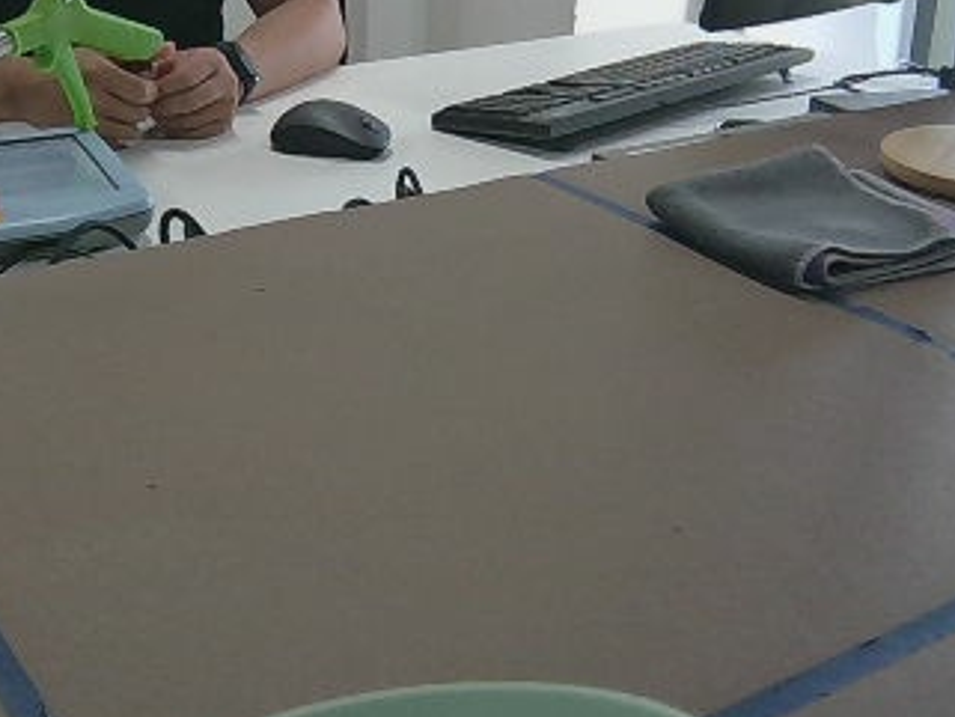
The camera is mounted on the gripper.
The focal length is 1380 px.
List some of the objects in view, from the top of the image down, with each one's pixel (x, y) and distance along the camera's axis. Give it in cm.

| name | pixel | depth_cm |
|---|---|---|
| black keyboard | [569, 111] | 121.5 |
| black computer mouse | [325, 126] | 119.2 |

